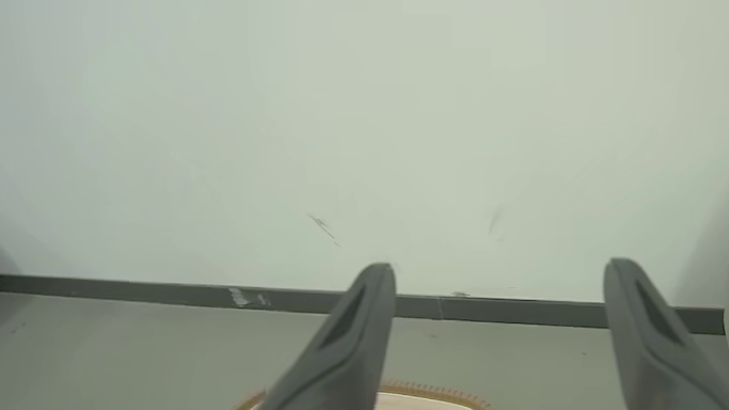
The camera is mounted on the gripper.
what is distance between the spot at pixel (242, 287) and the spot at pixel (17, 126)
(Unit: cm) 38.5 cm
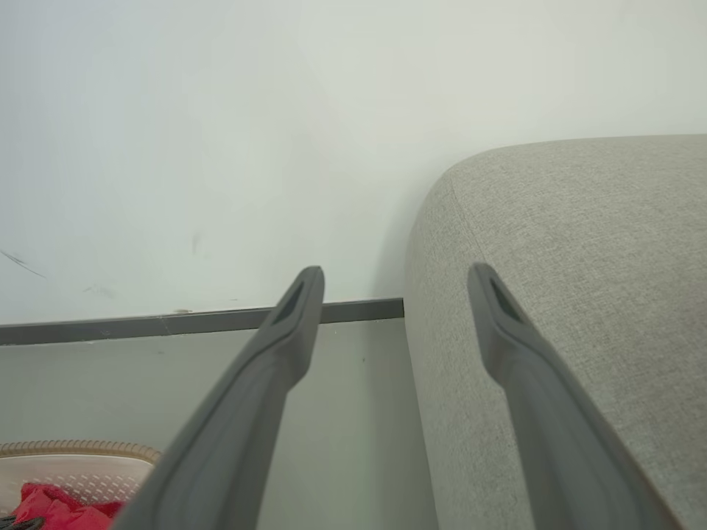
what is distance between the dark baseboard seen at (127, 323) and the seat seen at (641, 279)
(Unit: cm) 65.3 cm
